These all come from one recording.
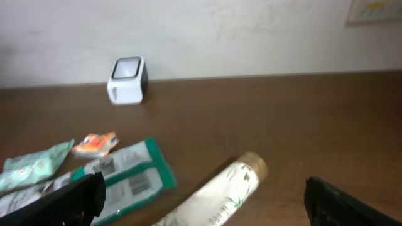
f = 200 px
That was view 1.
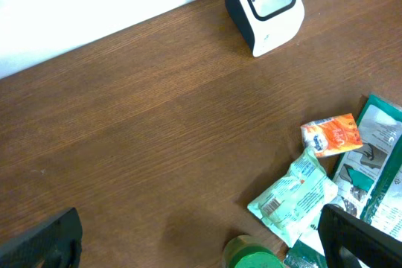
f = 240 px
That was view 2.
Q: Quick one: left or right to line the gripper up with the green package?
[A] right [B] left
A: A
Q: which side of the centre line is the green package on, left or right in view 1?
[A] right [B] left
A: B
